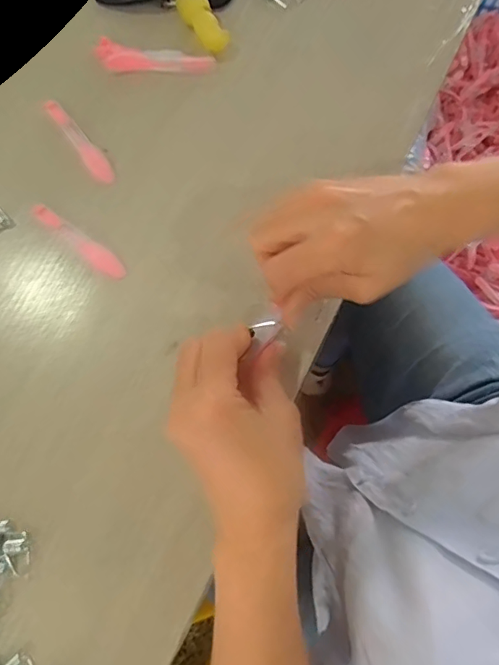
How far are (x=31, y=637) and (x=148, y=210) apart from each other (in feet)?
0.918

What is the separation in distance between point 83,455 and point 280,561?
0.480 feet

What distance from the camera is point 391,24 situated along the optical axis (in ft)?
1.231

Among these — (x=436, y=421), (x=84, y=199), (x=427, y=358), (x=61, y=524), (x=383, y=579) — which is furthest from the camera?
(x=427, y=358)

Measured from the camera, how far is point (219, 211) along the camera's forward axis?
34.3 centimetres

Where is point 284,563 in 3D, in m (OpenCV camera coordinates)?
(0.017, 0.115, 0.244)

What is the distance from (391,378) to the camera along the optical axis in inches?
20.63

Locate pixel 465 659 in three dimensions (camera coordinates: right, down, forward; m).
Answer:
(0.081, 0.122, 0.183)

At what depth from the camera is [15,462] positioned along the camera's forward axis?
316 mm

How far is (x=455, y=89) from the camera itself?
85.0 cm

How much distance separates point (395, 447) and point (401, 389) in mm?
115

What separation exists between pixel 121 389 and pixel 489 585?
0.229 meters

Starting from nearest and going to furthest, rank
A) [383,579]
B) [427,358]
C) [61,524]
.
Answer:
[383,579], [61,524], [427,358]

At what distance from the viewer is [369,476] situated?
0.380 metres

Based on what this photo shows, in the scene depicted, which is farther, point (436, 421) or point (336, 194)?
point (436, 421)

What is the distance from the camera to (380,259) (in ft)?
0.831

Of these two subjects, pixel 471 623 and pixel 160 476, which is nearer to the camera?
pixel 471 623

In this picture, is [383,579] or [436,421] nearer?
[383,579]

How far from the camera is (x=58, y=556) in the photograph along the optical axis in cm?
30.1

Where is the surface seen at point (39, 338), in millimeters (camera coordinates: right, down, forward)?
(-140, 4, 327)

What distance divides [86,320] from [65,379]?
42 mm

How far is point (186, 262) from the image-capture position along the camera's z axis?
339 mm

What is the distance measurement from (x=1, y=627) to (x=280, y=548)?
18.4 cm
